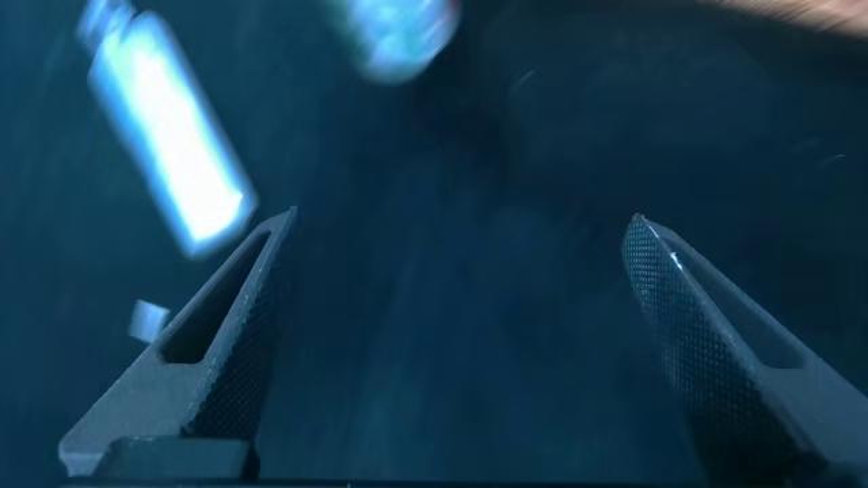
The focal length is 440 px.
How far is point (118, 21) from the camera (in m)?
0.257
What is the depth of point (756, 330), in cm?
8.3
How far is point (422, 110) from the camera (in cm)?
24.4
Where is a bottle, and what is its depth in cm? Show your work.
Position in the image: (143, 83)
Endpoints: (122, 141), (203, 97)
Apparent span = √((203 - 122)² + (141 - 97)²) = 92 px
Real span ≈ 5.6 cm
Depth = focal length × real span / apparent span = 440 × 5.6 / 92 = 26.8 cm
